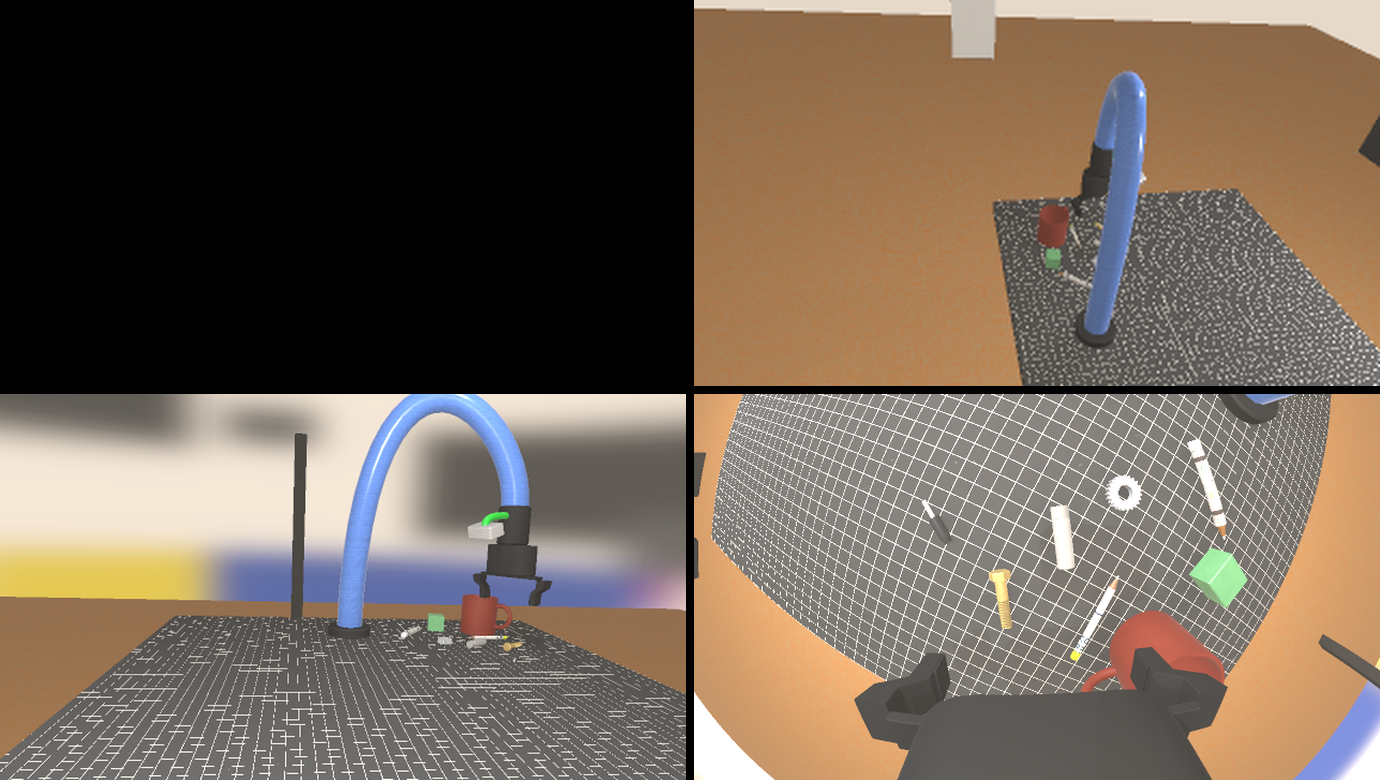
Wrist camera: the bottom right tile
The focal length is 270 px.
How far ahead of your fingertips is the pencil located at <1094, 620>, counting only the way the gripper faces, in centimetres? about 8.3 cm
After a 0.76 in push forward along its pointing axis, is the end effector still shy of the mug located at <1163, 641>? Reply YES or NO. YES
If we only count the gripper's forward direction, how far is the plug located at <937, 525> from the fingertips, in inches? about 3.4 in
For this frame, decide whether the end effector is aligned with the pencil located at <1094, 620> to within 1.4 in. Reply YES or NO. NO
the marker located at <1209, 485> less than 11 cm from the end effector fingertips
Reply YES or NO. NO
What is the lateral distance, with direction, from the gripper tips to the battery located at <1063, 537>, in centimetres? right 2.0 cm
